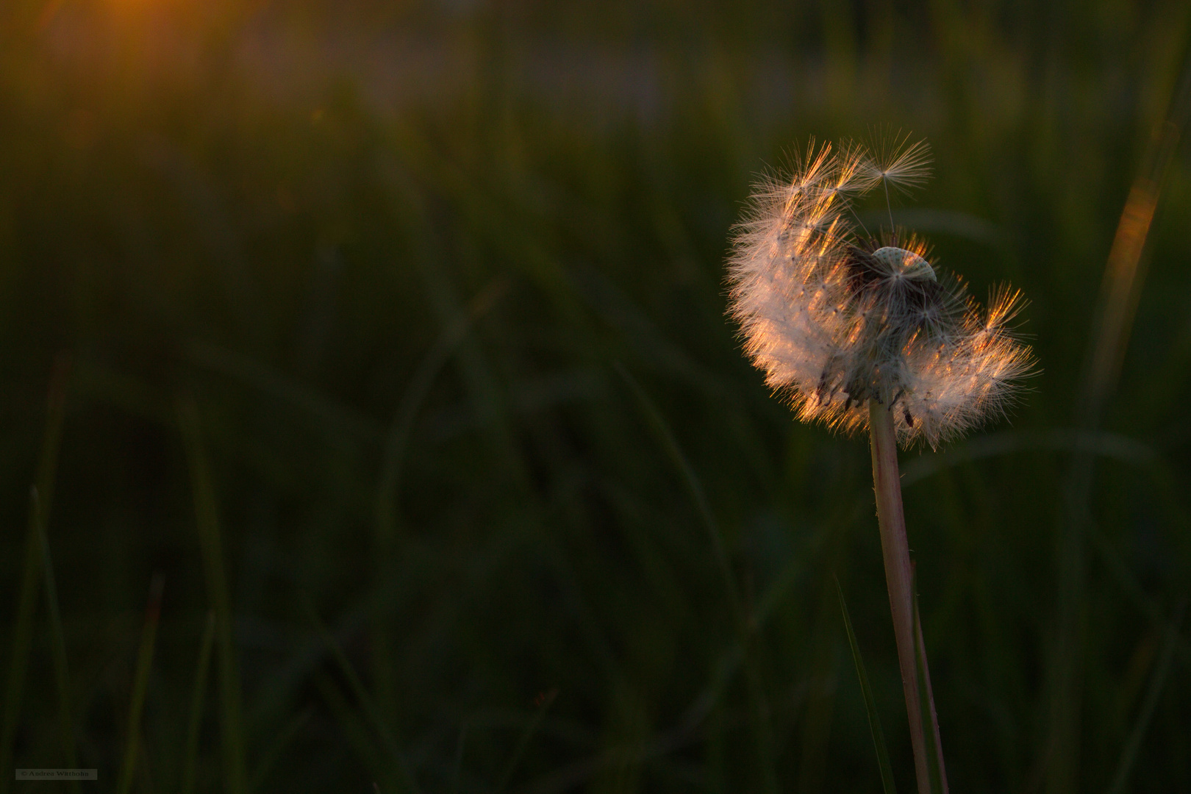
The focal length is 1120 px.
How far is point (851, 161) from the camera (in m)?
0.183
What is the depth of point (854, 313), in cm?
16.5
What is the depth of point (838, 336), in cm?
16.7
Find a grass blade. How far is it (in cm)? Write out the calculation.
Pixel: (56, 638)
Opposite edges: (34, 486), (75, 786)
Apparent size = √((75 - 34)² + (786 - 486)²) = 303 px
Real size ≈ 5.5 cm
Depth = focal length · real size / apparent size = 1120 · 5.5 / 303 = 20.3 cm
